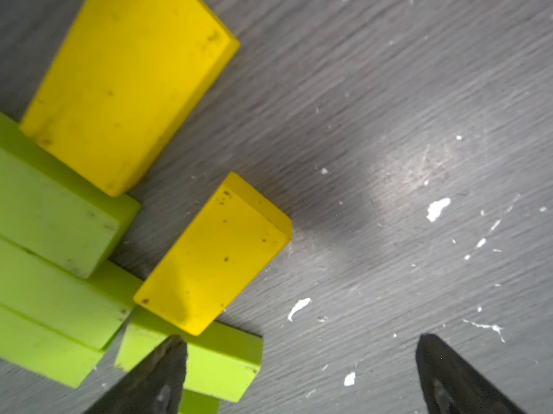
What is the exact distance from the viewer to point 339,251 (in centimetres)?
10.9

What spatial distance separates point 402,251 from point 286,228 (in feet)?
0.175

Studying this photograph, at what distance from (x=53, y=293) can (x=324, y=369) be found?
0.411 feet

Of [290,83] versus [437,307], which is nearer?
[290,83]

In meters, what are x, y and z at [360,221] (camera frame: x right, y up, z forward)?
(0.034, -0.005, 0.103)

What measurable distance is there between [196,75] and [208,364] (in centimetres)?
10.9

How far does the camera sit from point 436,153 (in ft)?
0.297

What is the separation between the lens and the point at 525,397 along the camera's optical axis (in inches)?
5.83

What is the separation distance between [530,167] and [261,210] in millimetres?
102

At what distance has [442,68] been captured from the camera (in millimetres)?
80

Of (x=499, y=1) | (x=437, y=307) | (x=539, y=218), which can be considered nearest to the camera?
(x=499, y=1)

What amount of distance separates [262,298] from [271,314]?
0.010 m

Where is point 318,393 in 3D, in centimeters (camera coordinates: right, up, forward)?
(2.4, -9.9, 14.7)

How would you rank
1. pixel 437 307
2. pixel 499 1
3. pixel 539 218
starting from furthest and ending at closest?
pixel 437 307 > pixel 539 218 > pixel 499 1

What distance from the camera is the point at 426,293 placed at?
0.117 meters

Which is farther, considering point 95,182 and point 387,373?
point 387,373

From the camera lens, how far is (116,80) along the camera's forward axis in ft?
0.237

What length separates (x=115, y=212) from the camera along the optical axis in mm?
93

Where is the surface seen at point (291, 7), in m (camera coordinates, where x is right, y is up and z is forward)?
(0.005, 0.054, 0.075)

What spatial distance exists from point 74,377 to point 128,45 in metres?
0.131

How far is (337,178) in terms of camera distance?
0.314ft

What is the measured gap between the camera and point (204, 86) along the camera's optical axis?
0.075m

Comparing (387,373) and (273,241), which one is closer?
(273,241)
